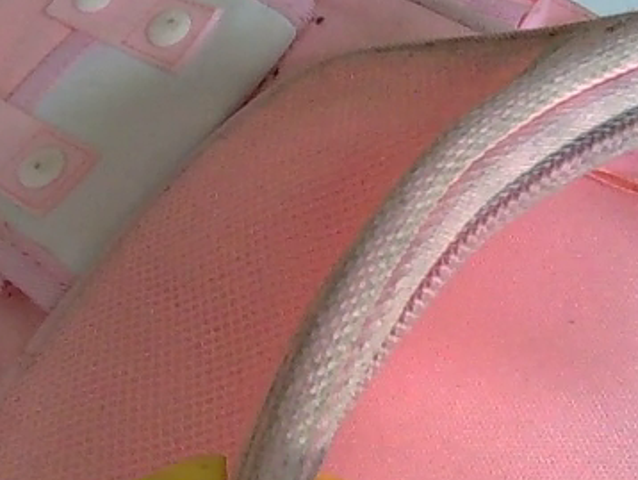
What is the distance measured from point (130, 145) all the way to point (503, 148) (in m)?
0.161

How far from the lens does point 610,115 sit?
0.084 meters

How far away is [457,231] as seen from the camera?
0.266 feet

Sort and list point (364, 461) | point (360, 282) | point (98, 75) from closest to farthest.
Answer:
point (360, 282) → point (364, 461) → point (98, 75)

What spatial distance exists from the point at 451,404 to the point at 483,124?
0.104 m

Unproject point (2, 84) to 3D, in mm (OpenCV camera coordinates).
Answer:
(-109, -54, 232)

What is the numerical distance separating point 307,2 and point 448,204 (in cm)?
16.4

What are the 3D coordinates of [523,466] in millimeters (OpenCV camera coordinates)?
(46, 52, 170)

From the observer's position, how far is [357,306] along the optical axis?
0.074 meters

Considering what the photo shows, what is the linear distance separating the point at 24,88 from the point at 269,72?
0.283 ft

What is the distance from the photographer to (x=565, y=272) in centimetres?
18.2

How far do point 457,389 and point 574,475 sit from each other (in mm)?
33

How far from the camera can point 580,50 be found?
8.2 centimetres

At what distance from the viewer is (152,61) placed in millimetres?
229

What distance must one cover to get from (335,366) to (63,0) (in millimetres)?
216

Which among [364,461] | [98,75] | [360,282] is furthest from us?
[98,75]

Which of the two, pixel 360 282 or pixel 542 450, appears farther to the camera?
pixel 542 450

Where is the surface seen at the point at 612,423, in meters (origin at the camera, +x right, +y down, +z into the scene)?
(0.068, 0.043, 0.175)

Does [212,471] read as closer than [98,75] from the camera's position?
Yes

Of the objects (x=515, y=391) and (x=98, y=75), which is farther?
(x=98, y=75)

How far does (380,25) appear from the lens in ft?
0.716

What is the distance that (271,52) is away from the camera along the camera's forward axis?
0.725ft

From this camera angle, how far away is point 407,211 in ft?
0.254
